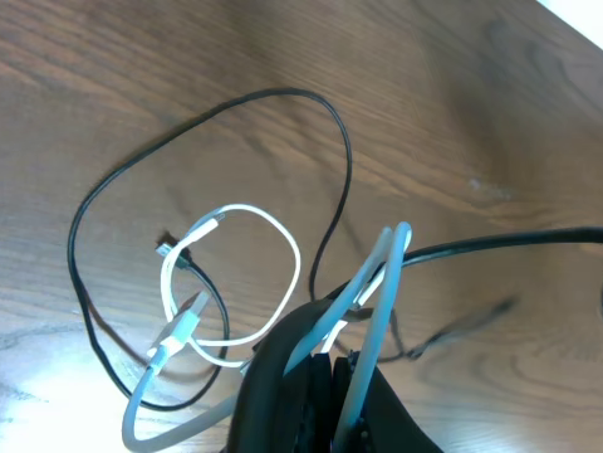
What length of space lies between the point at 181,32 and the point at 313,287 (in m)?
0.278

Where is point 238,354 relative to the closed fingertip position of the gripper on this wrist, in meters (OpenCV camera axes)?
(-0.068, 0.091, 0.311)

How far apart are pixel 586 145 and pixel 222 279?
630mm

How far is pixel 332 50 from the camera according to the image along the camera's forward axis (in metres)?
0.445

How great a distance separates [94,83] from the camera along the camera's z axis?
1.156 ft

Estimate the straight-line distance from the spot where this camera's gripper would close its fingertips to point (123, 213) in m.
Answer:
0.315

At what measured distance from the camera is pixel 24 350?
335 millimetres

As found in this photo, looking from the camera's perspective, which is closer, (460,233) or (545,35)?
(460,233)

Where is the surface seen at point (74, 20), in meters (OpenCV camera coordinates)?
(-0.185, -0.168, 0.346)

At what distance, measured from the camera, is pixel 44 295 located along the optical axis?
0.340 m

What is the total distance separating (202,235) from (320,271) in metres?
0.130

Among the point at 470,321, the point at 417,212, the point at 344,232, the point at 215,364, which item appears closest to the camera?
the point at 215,364

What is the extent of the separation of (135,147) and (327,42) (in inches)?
9.04

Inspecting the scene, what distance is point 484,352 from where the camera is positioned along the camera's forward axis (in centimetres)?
54.6

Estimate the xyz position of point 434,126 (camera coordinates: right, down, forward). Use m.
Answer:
(0.168, -0.127, 0.506)

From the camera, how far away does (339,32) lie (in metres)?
0.448

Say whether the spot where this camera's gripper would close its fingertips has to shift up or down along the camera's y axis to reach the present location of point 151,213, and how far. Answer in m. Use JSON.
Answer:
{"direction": "up", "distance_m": 0.046}

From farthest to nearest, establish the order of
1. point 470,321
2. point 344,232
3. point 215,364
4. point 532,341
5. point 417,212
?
point 532,341 > point 470,321 > point 417,212 > point 344,232 > point 215,364

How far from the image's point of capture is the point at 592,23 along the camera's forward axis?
0.608 metres

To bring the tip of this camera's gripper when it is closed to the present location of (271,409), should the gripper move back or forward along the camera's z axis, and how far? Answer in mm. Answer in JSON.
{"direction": "back", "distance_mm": 28}

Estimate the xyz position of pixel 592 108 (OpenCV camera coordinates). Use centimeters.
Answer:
(49.3, -20.0, 65.1)

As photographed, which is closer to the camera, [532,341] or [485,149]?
[485,149]

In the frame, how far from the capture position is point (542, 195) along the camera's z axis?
59.5 centimetres

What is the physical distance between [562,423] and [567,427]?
0.70 inches

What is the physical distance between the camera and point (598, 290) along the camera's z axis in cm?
66.2

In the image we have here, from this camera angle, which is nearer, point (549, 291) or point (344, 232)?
point (344, 232)

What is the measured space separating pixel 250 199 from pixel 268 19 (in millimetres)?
183
